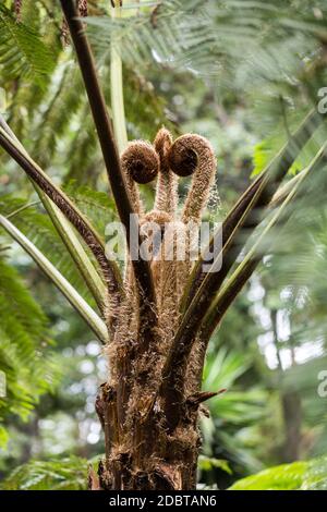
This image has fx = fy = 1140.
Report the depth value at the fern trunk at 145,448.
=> 170.7 centimeters
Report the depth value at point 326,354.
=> 128.6 centimeters
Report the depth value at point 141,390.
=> 173.5 centimeters
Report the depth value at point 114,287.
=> 181.3 centimeters
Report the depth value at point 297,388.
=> 126.9 centimeters
